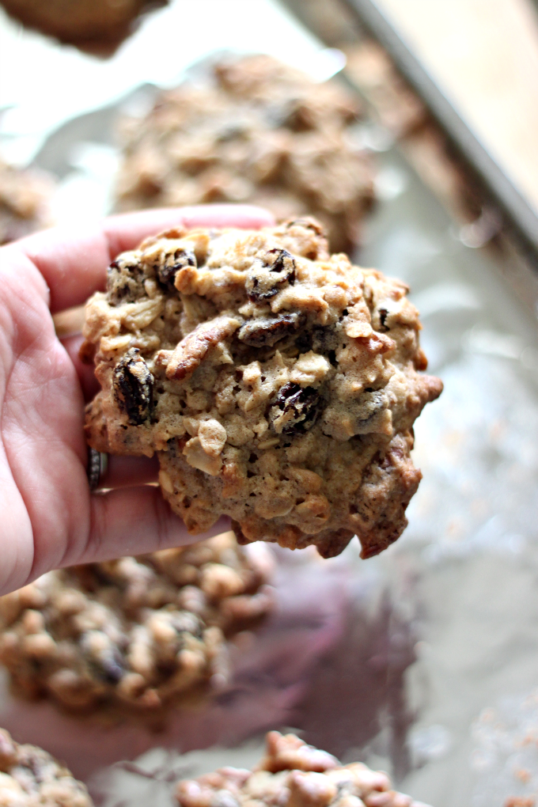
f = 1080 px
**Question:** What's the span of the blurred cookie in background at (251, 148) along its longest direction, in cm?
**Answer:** 9.2 cm

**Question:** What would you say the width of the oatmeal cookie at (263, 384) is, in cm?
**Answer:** 9.0 cm

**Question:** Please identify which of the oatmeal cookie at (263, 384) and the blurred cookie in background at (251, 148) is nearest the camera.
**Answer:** the oatmeal cookie

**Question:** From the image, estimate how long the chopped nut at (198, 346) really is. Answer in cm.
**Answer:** 2.1 cm

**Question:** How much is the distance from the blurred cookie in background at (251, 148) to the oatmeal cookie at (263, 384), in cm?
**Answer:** 16.0 cm

